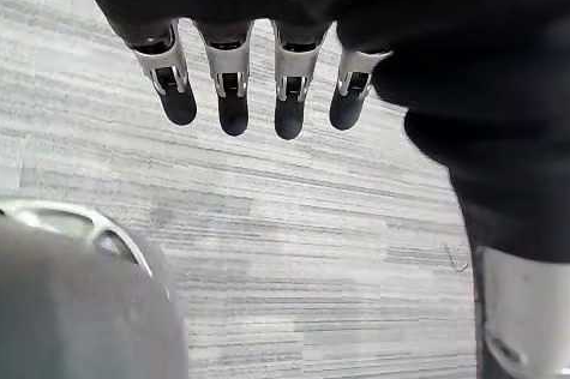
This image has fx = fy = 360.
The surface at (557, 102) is 564mm above the floor.
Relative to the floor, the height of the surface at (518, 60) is 563mm.
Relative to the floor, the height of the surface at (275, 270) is 0mm.
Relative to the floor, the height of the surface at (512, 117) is 558mm.
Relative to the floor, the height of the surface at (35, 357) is 379mm.
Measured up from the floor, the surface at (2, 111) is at 0mm.
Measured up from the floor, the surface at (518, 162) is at 554mm.
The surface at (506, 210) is 546mm above the floor.
